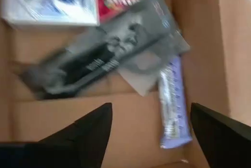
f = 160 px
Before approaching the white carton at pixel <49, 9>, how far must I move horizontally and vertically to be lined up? Shift 109 mm left and 70 mm up.
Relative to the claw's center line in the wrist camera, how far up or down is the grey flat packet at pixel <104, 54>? Around 20 mm up, I think.
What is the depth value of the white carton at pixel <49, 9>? Somewhere near 173 mm.
